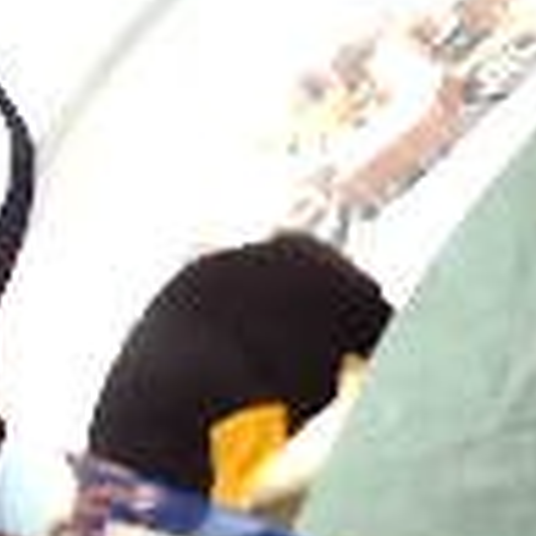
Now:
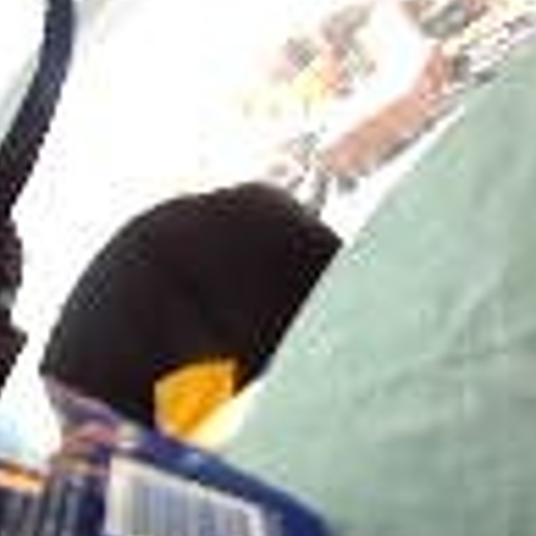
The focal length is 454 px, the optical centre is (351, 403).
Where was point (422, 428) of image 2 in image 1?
[487, 484]
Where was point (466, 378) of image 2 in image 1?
[524, 444]
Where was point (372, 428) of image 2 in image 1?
[441, 483]
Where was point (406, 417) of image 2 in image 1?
[471, 474]
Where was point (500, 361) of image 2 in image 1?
out of view
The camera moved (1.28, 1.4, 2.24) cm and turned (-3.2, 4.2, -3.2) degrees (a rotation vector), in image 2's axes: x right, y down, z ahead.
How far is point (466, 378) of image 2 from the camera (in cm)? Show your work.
Match in image 1: (524, 444)
Lens distortion: too large to triangulate
Estimated depth ≈ 12.2 cm
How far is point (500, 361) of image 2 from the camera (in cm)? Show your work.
Match in image 1: out of view, so can't triangulate
Estimated depth ≈ 11.5 cm
